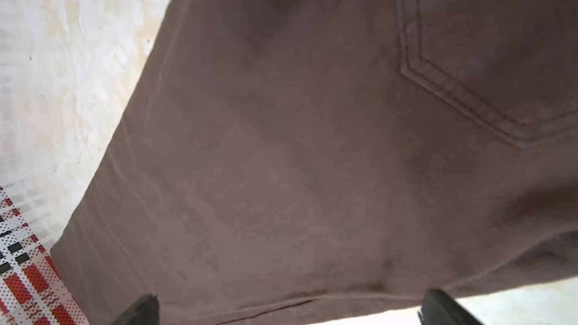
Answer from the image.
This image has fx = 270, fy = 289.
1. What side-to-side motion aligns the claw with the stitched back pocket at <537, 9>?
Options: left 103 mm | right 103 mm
right 103 mm
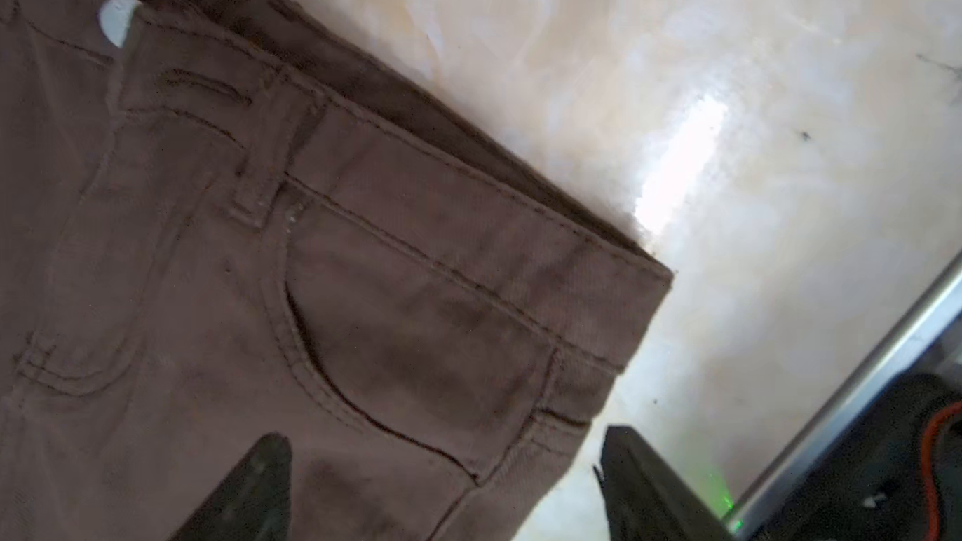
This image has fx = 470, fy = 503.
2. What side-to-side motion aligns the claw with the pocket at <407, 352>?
left 14 mm
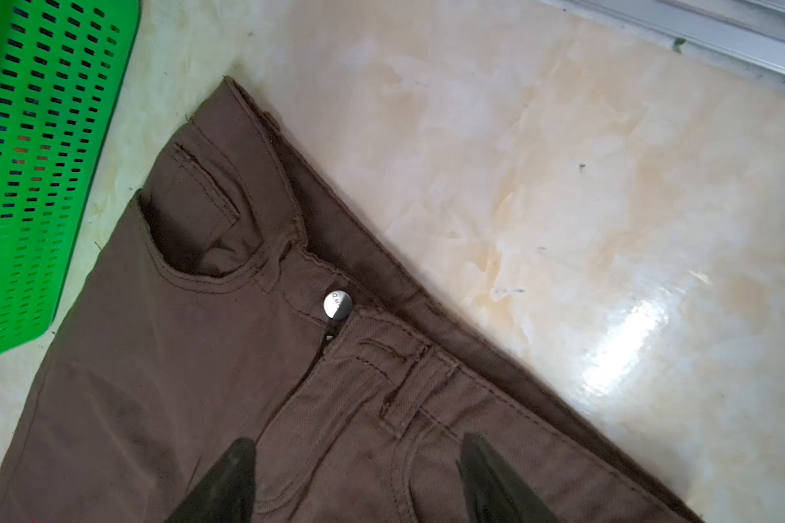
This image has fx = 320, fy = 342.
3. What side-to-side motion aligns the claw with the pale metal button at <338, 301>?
left 11 mm
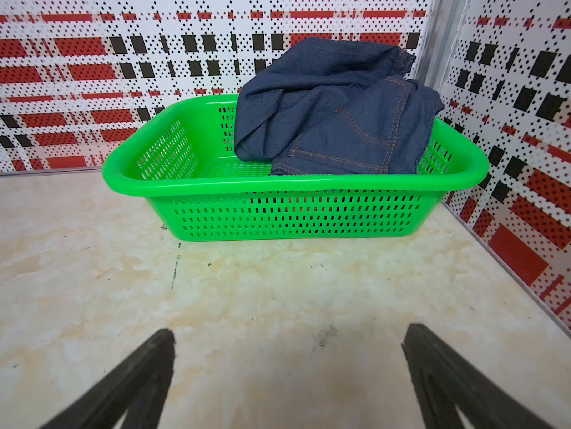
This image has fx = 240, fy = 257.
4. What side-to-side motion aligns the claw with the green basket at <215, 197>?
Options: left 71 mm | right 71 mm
left 71 mm
